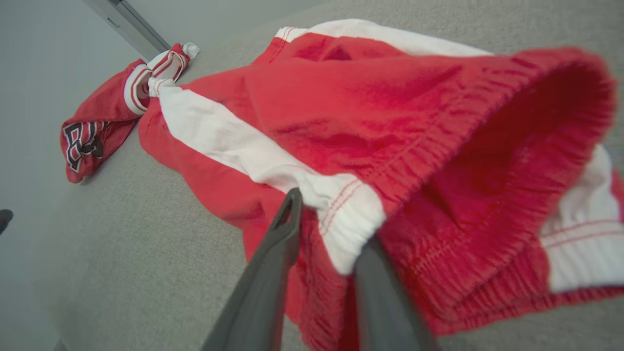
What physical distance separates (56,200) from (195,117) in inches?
17.55

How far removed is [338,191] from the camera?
81 millimetres

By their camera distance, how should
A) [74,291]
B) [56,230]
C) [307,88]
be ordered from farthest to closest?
[56,230] > [74,291] > [307,88]

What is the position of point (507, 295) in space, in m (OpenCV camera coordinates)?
(0.063, 0.039, 0.076)

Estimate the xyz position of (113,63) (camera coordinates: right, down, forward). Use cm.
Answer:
(-64.2, -36.2, 75.4)

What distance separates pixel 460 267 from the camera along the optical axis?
7.9 centimetres

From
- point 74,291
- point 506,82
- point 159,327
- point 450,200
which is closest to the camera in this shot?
point 506,82

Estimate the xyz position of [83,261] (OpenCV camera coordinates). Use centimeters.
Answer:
(-25.4, 9.6, 25.7)

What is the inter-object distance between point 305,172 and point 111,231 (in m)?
0.26

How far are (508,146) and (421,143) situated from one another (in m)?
0.04

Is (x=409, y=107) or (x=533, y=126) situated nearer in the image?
(x=533, y=126)

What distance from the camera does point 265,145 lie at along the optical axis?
0.14 m

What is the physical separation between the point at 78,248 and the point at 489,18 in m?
0.46

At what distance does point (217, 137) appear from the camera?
0.532 ft

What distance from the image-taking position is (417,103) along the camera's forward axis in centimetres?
9.2

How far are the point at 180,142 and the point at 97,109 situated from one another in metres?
0.25

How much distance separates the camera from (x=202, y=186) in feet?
0.55

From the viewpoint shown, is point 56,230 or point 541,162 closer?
point 541,162

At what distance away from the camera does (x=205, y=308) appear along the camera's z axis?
0.15 metres

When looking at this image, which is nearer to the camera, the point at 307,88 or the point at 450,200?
the point at 450,200

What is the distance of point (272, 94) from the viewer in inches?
4.99

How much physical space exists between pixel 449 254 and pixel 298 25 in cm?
29.6

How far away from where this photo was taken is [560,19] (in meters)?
0.13
